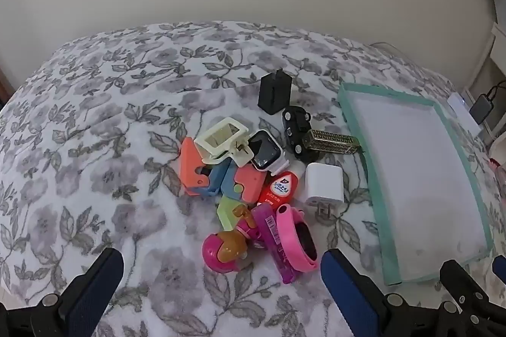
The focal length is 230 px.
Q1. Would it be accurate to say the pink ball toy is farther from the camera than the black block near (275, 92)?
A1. no

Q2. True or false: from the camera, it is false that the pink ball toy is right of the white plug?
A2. true

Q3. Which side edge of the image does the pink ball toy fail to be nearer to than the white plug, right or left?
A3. right

